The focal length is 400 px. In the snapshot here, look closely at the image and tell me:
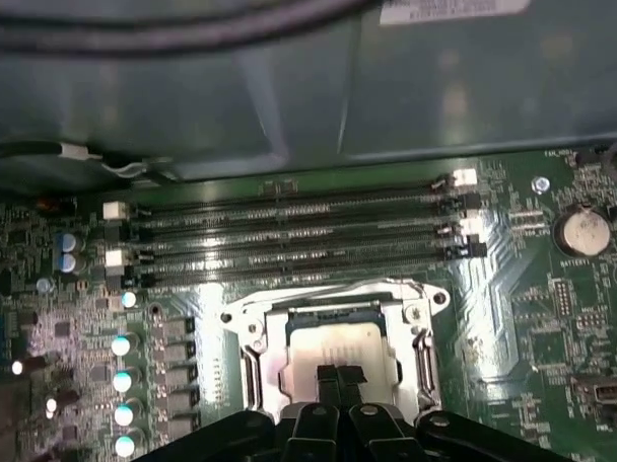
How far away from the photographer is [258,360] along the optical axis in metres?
0.172

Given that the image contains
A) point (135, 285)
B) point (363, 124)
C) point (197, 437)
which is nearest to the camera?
point (197, 437)

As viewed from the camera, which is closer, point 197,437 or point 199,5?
point 199,5

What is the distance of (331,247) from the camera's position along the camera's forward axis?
0.179 metres

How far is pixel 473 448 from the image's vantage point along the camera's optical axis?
97mm

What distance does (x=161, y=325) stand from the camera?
17.9 centimetres

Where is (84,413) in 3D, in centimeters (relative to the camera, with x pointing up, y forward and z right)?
(-8.1, 17.6, -9.9)

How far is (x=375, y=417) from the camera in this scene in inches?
4.43

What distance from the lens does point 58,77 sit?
99 millimetres

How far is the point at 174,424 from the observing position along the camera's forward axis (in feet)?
0.554

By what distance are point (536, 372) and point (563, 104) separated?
11.1 cm

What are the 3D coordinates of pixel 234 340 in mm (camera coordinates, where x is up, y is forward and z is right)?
(-48, 177, -32)

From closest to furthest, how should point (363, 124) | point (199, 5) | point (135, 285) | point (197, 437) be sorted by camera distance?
point (199, 5)
point (197, 437)
point (363, 124)
point (135, 285)

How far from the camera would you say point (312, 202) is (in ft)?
0.596

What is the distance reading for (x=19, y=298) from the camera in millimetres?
182

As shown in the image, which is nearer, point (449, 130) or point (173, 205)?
point (449, 130)

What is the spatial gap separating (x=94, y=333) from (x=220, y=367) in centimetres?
5.9

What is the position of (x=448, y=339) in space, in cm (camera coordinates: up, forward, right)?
(-4.8, 17.5, 6.1)

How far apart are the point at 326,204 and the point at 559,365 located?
4.87 inches

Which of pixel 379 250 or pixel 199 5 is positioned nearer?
pixel 199 5

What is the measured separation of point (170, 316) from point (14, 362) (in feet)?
0.240

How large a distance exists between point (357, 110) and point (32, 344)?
0.174 m

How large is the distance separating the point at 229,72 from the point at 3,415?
0.553 ft
